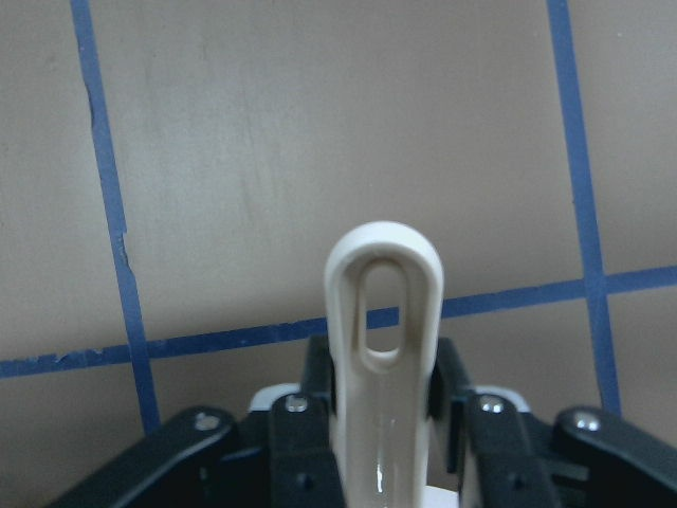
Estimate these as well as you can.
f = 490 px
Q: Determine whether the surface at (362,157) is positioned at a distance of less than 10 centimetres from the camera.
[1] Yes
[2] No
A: [2]
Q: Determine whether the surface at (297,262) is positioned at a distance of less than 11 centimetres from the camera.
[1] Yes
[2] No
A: [2]
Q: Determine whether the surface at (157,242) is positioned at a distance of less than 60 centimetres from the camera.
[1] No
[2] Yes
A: [2]
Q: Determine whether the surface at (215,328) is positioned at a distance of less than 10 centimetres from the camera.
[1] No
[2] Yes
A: [1]
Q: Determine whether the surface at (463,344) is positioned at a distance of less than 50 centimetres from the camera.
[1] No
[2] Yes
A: [2]
